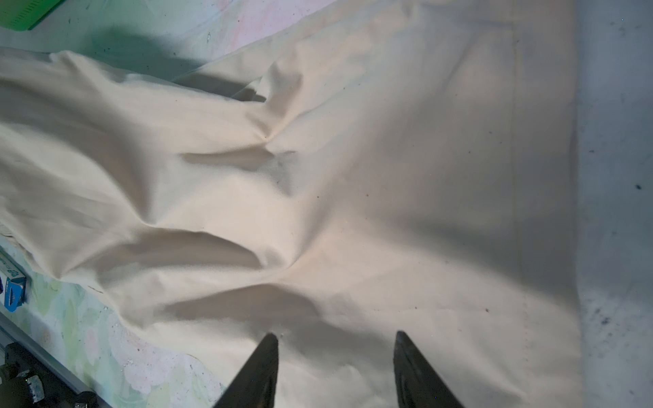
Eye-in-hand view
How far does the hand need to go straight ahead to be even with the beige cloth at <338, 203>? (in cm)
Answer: 9.0
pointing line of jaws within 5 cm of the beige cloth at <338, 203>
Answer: yes
